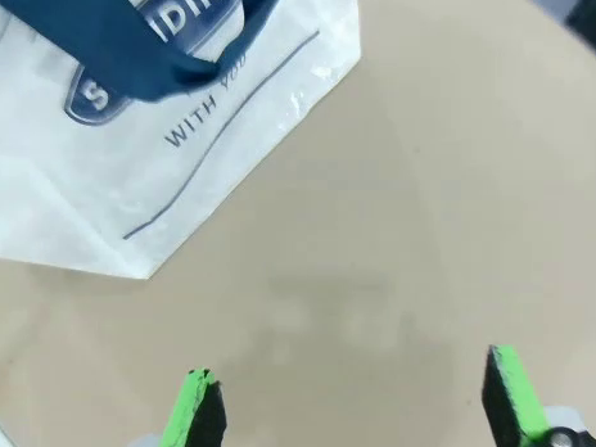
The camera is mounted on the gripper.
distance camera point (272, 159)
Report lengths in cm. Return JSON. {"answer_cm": 35.4}
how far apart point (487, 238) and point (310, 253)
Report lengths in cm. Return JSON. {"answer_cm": 13.3}
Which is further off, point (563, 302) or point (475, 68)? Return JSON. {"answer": "point (475, 68)"}
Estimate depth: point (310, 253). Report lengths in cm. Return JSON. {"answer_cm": 33.5}
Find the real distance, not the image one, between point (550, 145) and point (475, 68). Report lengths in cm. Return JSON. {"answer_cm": 8.9}
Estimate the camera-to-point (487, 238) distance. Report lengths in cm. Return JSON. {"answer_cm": 33.0}
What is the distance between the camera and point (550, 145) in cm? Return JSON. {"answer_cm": 34.5}
